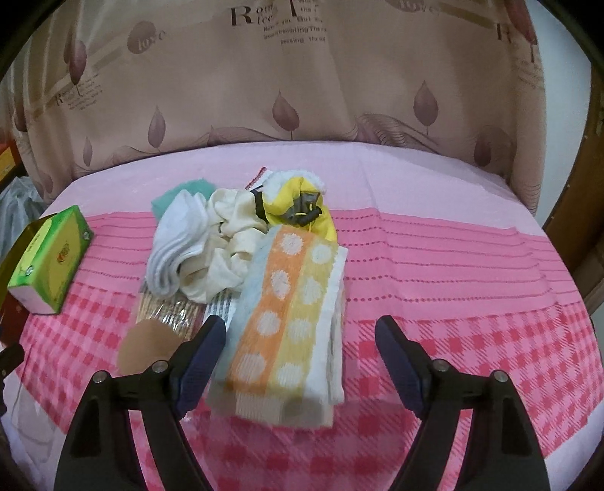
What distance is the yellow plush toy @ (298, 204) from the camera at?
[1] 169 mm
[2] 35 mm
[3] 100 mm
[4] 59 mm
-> [1] 169 mm
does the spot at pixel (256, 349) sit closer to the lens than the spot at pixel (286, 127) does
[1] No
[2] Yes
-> [2] Yes
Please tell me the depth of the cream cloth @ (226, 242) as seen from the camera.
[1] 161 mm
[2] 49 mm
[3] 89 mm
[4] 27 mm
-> [1] 161 mm
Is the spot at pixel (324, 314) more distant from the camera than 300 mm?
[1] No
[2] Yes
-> [1] No
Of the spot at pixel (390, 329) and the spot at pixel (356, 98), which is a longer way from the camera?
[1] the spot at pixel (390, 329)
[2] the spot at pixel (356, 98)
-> [2] the spot at pixel (356, 98)
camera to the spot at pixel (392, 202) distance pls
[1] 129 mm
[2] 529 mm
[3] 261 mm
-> [3] 261 mm
